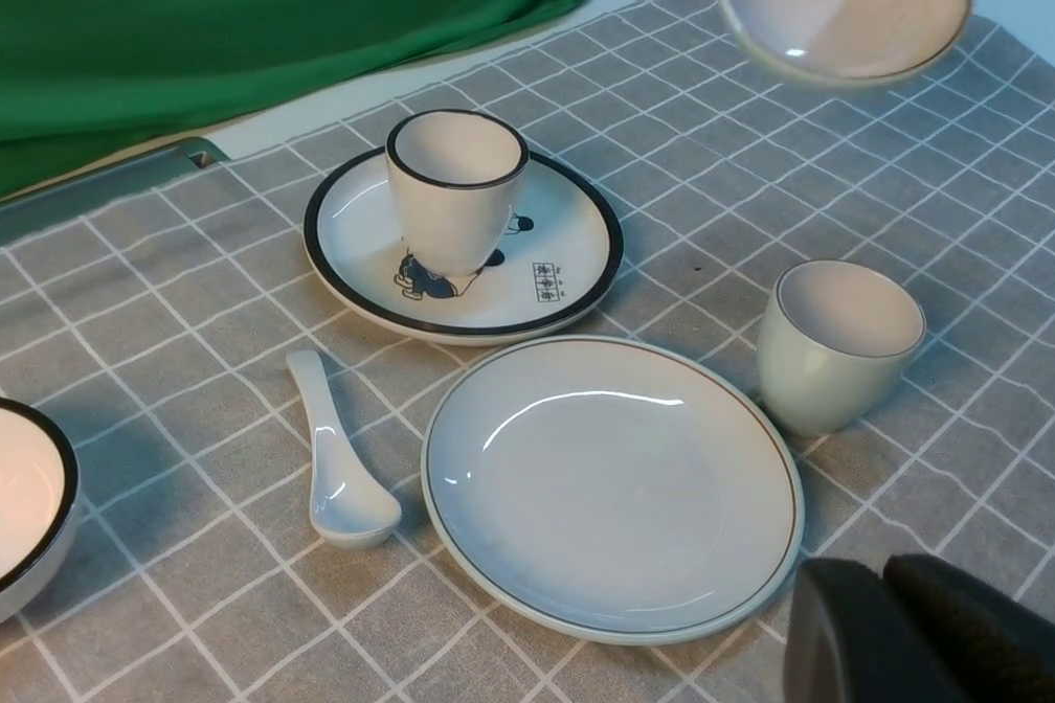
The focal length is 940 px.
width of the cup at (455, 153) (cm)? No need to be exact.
7 cm
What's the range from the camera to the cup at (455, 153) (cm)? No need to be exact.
53 cm
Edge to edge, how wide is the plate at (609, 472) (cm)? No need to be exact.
18 cm
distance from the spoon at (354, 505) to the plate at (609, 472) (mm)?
126 mm
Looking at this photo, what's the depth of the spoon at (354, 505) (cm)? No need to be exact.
43 cm
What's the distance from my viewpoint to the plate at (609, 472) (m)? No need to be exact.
0.47 m
